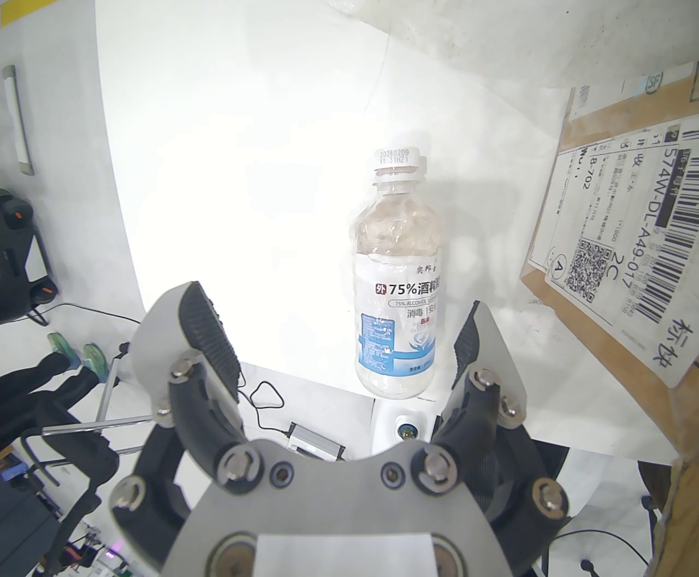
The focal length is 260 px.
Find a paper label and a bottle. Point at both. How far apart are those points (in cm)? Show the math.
Paper label: pixel (396, 291), depth ~ 16.3 cm
Bottle: pixel (396, 233), depth ~ 15.4 cm
Difference in the image plane ~ 3.4 cm
Depth difference = 16.3 - 15.4 = 0.9 cm
Straight-line distance = sqrt(difference in the image plane**2 + depth difference**2) = sqrt(3.4**2 + 0.9**2) = 3.5 cm
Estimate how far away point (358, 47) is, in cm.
17.3
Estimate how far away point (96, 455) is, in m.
0.996
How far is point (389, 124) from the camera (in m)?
0.187
